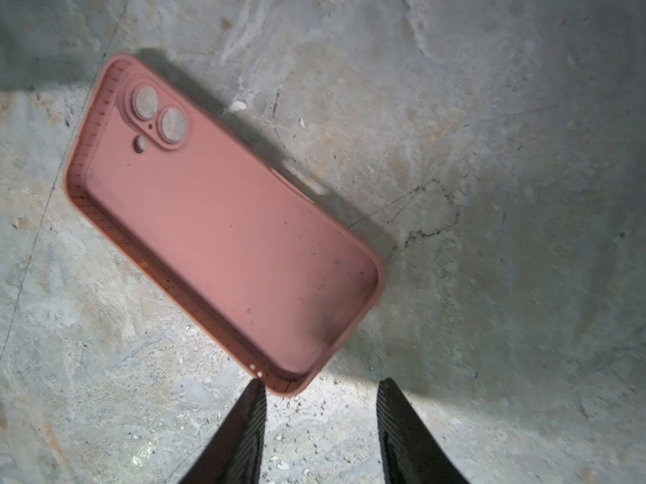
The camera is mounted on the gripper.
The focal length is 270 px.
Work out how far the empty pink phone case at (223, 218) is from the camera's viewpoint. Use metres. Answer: Seen from the camera, the empty pink phone case at (223, 218) lies at a depth of 0.125m.
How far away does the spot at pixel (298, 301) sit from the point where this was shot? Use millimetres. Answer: The distance from the camera to the spot at pixel (298, 301) is 122mm.
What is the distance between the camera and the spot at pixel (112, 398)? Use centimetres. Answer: The spot at pixel (112, 398) lies at roughly 15.1cm from the camera.
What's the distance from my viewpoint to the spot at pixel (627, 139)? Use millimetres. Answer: The depth of the spot at pixel (627, 139) is 92mm.
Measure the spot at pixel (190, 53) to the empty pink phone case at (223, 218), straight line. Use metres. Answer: Measured in 3D, the distance from the spot at pixel (190, 53) to the empty pink phone case at (223, 218) is 0.071m.
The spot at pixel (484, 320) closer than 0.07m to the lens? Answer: no
